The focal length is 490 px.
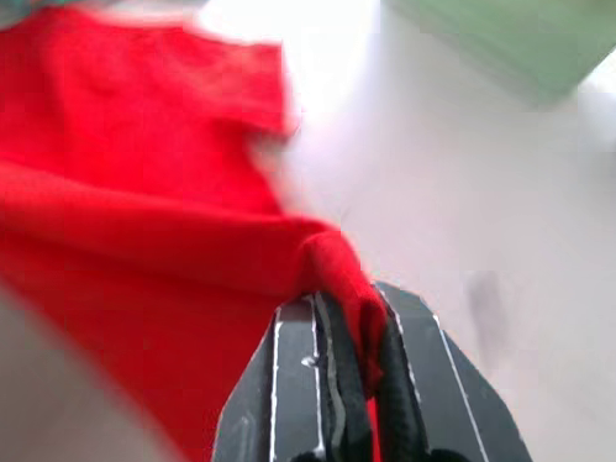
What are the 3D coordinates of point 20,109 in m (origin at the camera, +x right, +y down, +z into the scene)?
(-0.164, -0.069, 0.273)

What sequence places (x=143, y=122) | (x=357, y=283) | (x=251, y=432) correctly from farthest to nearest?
(x=143, y=122)
(x=357, y=283)
(x=251, y=432)

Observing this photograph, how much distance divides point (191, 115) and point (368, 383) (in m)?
0.244

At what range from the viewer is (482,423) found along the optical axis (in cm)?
6.0

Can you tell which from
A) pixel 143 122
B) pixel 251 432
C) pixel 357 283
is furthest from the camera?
pixel 143 122

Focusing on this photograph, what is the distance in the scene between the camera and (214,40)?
33.1 cm

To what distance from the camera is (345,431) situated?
0.196 ft

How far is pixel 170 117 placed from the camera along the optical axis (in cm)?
28.2

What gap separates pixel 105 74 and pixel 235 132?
90 mm

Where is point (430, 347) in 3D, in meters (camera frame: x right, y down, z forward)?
(0.017, 0.017, 0.069)

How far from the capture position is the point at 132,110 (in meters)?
0.286

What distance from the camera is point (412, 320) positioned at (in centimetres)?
7.3

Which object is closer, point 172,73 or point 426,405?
point 426,405

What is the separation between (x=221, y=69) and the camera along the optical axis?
0.315 meters

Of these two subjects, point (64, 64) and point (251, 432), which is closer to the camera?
point (251, 432)

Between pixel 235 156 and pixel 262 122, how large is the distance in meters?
0.030

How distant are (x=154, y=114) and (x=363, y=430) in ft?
0.858

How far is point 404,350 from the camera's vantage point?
6.8 cm

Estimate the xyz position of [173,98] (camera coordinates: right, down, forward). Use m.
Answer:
(-0.081, -0.080, 0.291)

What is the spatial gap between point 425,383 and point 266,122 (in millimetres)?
248

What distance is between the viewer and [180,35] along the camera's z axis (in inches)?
12.99
